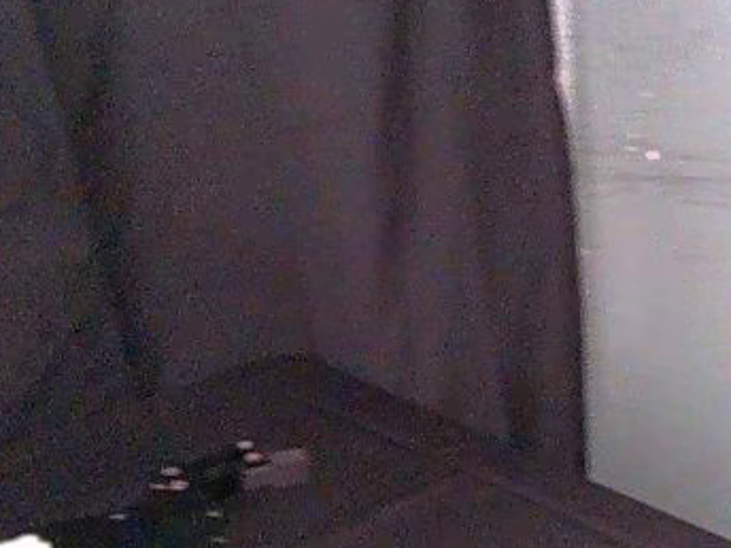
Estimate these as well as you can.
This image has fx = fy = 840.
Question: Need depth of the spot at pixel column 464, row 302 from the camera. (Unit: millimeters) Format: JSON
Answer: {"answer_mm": 928}

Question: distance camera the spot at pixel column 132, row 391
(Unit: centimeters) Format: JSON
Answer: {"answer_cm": 83.5}

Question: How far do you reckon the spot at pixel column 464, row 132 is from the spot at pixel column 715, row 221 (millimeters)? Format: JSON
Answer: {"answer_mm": 265}

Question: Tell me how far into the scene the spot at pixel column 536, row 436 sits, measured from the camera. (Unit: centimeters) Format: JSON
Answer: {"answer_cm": 96.5}

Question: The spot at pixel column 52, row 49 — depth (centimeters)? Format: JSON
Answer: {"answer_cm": 72.4}

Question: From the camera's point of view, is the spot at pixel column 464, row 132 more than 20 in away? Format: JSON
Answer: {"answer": true}

